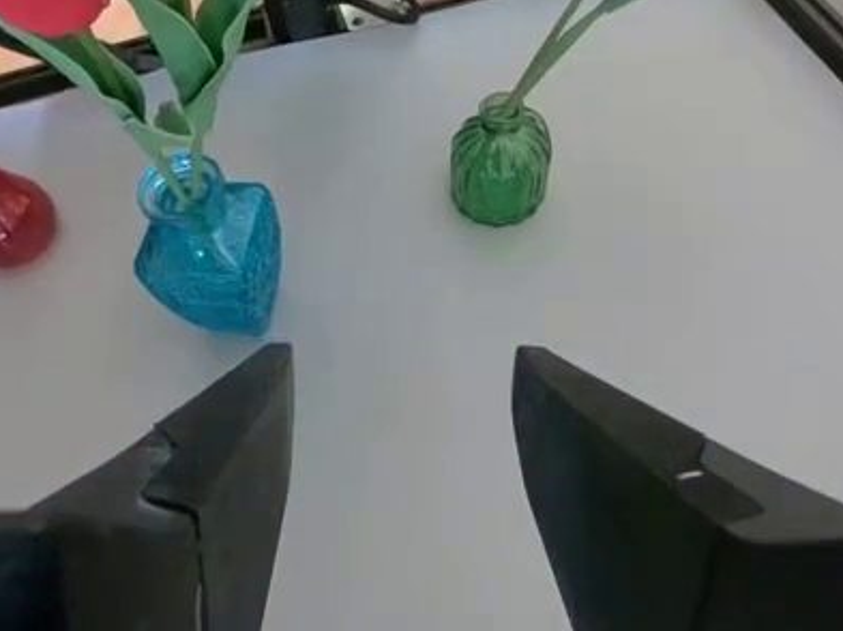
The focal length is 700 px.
Figure out whether the vases at pixel (206, 256) lies left or right of the hand. Tell me briefly. In this image, the vases at pixel (206, 256) sits on the gripper's left.
How far ahead of your fingertips is the vases at pixel (206, 256), counting only the way the gripper faces? Tell me briefly. The axial distance from the jaws to the vases at pixel (206, 256) is 24.9 centimeters.
